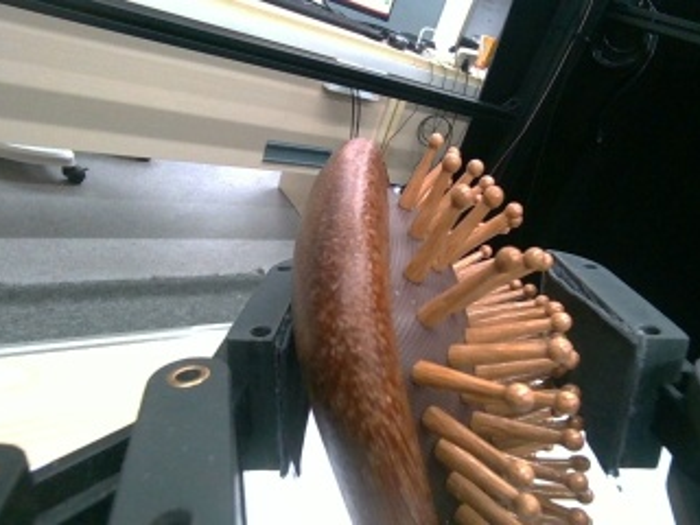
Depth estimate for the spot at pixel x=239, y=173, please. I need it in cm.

207.3 centimetres.

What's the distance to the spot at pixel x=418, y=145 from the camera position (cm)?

157.1 centimetres or so.

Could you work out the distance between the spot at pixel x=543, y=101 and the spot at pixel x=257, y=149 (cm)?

Approximately 78.8 centimetres.

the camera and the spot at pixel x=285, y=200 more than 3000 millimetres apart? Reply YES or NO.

NO

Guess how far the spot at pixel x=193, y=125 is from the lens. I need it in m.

Somewhere near 1.236 metres.

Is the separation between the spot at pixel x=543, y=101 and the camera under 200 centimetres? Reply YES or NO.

YES

